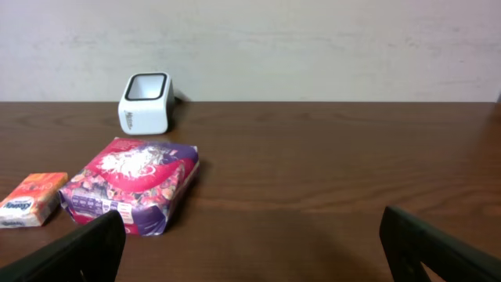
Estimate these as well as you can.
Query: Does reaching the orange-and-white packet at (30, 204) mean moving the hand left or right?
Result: left
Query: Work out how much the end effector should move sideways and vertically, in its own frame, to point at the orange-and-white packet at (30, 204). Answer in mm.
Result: left: 256 mm / down: 119 mm
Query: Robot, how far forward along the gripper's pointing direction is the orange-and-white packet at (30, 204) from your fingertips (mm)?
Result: ~162 mm
